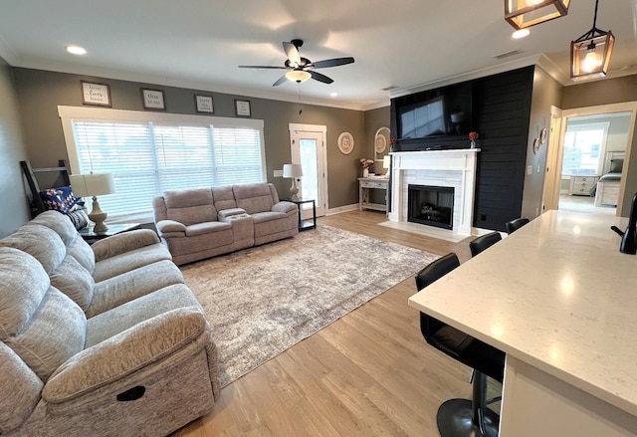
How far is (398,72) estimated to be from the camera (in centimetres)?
414

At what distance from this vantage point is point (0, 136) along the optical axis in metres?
2.58

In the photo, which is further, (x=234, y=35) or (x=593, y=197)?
(x=593, y=197)

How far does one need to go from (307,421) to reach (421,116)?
16.1ft

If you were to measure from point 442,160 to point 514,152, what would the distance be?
3.42 ft

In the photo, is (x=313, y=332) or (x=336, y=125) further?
(x=336, y=125)

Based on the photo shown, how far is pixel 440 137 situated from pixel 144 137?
189 inches

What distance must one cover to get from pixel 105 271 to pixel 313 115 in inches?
192

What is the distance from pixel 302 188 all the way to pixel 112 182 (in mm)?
3605

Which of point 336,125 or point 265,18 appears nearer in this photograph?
point 265,18

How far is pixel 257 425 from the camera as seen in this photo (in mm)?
1458

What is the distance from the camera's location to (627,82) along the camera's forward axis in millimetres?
4395

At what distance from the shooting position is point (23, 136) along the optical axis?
325 cm

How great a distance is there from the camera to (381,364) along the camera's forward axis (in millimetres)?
1844

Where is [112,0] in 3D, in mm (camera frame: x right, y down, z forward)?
(-1609, -1707, 2152)

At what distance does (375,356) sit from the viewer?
1.92 metres

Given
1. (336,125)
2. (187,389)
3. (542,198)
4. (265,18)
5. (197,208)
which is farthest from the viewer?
(336,125)

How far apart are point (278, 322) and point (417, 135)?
167 inches

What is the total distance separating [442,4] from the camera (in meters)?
2.33

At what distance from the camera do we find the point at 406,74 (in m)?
4.25

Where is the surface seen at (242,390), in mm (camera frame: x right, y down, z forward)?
(-466, 1054, 1683)

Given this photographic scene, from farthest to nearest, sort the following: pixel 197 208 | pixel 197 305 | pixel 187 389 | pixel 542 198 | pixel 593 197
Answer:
pixel 593 197
pixel 542 198
pixel 197 208
pixel 197 305
pixel 187 389

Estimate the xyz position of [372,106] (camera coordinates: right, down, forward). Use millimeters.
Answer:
(1322, -2741, 6699)
